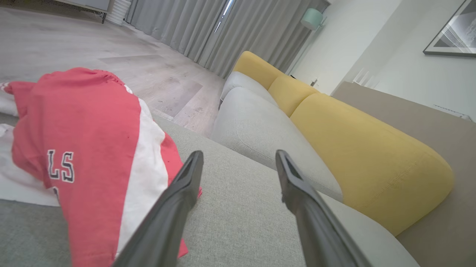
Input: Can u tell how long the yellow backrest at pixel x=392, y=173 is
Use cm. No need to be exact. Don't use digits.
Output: One hundred nine centimetres.
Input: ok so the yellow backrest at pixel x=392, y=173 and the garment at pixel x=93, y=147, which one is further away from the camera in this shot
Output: The yellow backrest.
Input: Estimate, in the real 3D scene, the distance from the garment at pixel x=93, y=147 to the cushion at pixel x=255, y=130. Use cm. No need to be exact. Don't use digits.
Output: Sixty-one centimetres.
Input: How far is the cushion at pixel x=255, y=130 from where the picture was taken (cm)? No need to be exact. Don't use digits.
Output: Seventy-three centimetres.
